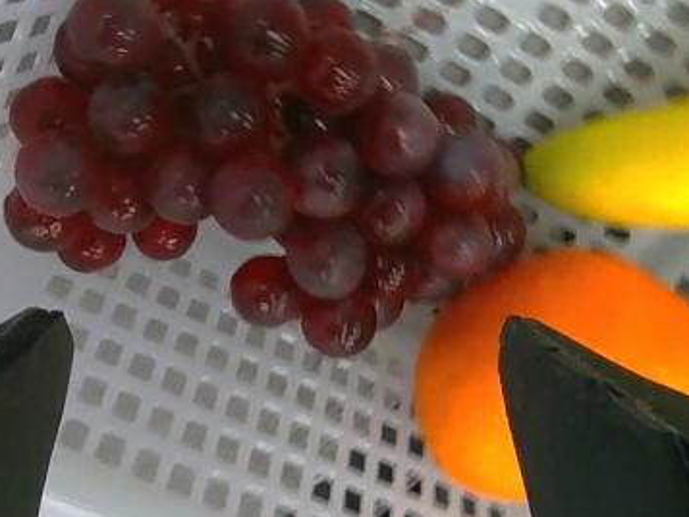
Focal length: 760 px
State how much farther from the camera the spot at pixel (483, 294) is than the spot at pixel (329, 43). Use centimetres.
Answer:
About 4.0 cm
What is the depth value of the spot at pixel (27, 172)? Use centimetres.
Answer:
About 17.0 cm
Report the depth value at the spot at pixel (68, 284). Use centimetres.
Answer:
About 22.0 cm
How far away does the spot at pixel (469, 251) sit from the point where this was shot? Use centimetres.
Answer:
About 19.8 cm
